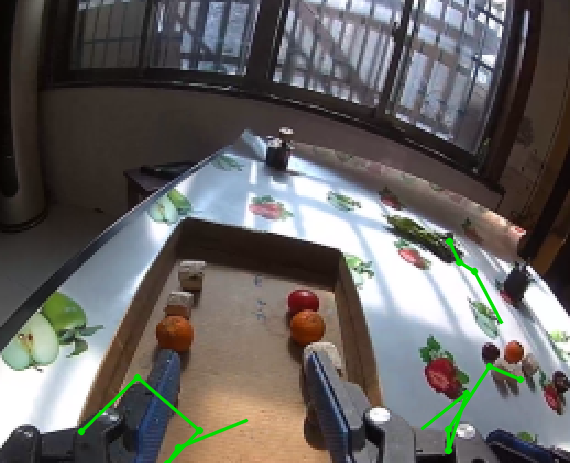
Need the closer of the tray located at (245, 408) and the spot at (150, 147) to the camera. the tray located at (245, 408)
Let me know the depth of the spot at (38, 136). Its depth is about 54.8in.
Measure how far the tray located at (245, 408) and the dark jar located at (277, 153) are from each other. Estimated: 23.5in.
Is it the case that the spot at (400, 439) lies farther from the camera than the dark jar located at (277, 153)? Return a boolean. False
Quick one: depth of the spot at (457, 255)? Roughly 22.4in.
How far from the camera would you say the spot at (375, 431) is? Depth: 2.6in.
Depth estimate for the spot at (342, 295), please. I'd estimate 13.2in.
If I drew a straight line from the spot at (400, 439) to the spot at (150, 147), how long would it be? About 63.8in.
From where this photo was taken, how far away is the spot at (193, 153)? Maybe 56.1in.
